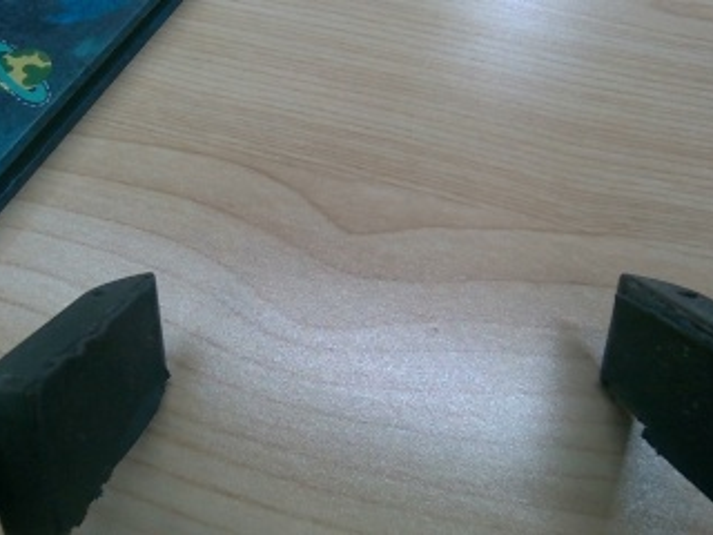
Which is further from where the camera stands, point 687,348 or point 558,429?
point 558,429

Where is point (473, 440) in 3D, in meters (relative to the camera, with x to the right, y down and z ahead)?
(0.023, 0.033, 0.094)

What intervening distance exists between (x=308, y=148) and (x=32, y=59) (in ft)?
0.263

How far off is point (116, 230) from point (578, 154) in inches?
4.65

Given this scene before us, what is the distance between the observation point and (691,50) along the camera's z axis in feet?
0.486

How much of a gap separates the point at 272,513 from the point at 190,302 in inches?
1.84

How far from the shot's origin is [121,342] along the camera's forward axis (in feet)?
0.228

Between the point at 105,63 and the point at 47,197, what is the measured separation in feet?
0.148

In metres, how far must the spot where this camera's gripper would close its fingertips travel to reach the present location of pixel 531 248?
0.038

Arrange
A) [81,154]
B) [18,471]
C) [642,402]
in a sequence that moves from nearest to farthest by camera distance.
[18,471]
[642,402]
[81,154]

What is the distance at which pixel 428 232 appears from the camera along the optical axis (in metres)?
0.116

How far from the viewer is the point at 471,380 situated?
3.94 inches

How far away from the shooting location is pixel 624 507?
9.0cm

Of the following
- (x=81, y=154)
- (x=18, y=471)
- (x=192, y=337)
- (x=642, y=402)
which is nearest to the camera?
(x=18, y=471)

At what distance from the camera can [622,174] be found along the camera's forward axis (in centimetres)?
12.6

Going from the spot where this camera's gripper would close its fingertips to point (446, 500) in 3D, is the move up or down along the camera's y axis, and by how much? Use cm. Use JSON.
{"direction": "down", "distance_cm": 3.6}

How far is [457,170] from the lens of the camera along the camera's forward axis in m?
0.125

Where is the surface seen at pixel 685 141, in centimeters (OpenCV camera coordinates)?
(8.8, -3.4, 13.1)

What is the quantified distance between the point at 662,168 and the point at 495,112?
0.147 ft

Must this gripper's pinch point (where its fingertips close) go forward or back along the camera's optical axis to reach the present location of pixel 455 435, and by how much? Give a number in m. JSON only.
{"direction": "back", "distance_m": 0.018}

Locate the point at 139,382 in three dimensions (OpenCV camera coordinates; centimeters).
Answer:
(-3.4, 1.8, 7.5)

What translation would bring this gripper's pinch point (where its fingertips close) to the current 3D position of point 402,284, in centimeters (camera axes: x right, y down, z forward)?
(0.5, -0.3, -0.3)

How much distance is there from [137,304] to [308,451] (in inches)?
1.69

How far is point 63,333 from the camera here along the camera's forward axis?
0.207 ft

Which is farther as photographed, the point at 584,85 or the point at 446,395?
the point at 584,85

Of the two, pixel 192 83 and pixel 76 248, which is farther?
pixel 192 83

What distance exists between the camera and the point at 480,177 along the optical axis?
124 mm
